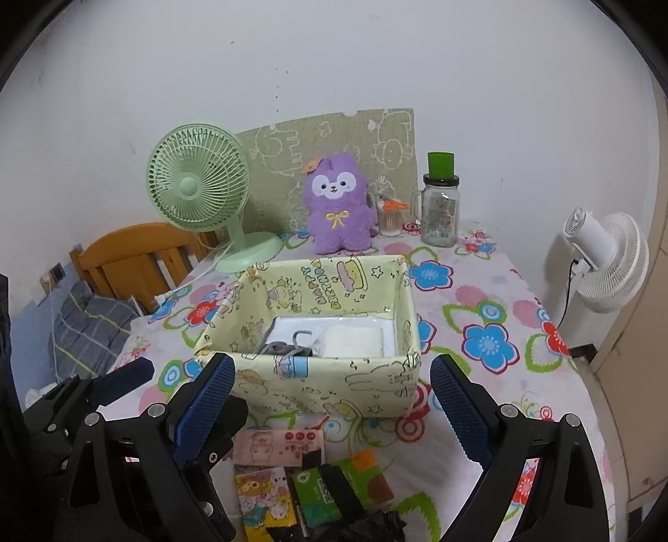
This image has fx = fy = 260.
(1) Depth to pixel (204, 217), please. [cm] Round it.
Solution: 43 cm.
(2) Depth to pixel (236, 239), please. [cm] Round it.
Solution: 55 cm.
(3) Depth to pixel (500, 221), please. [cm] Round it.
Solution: 56 cm.
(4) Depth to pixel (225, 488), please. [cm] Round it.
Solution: 18 cm.
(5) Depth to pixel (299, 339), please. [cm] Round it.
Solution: 33 cm.
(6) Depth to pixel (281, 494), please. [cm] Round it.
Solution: 15 cm.
